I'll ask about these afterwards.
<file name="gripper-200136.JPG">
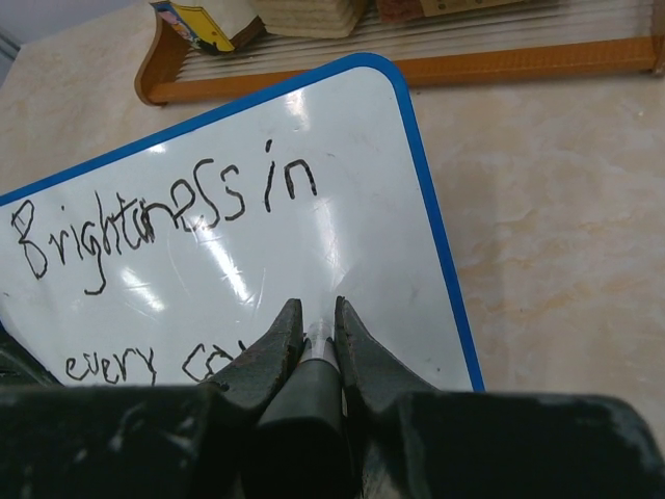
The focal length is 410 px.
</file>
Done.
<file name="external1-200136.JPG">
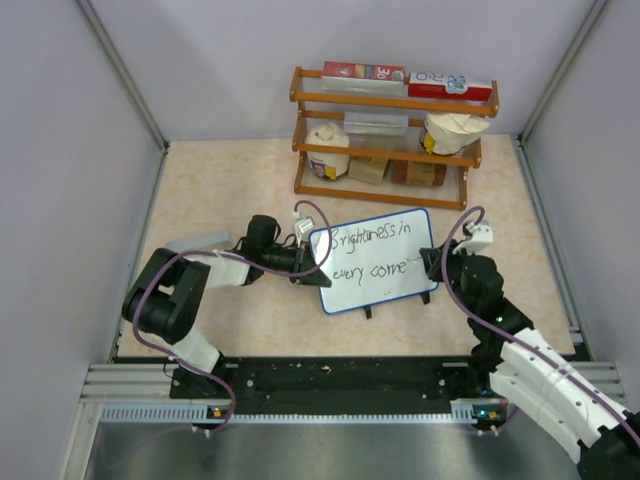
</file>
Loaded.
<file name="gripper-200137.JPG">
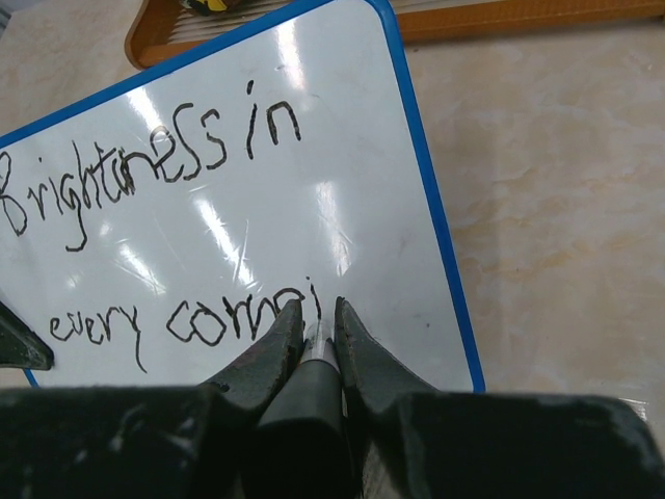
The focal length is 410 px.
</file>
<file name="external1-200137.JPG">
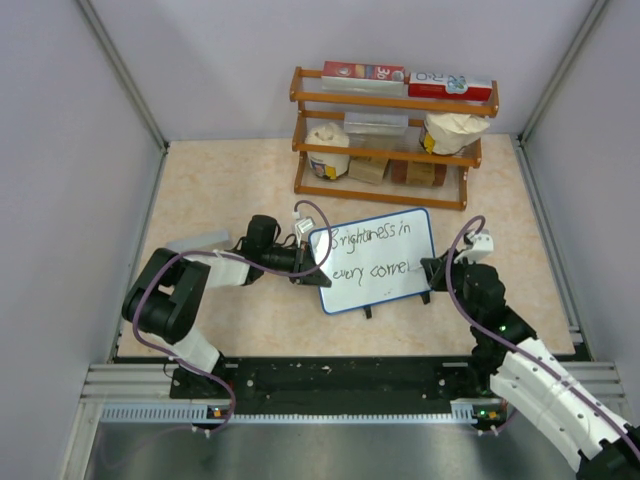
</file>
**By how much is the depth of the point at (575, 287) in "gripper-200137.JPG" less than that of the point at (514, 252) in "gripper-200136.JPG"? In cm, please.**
3.8 centimetres

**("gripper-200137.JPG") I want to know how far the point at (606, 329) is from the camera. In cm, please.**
21.8 centimetres

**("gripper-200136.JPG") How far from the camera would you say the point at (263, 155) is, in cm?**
19.9 centimetres

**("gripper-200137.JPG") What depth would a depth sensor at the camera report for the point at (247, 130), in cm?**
19.2 centimetres

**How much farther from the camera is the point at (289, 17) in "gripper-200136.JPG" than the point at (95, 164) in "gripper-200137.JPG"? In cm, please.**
16.6 centimetres

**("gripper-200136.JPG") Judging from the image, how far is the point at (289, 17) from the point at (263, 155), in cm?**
25.8 centimetres

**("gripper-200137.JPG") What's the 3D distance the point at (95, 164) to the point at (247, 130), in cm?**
9.4 centimetres

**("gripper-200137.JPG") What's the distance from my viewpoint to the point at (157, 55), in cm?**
43.8 centimetres

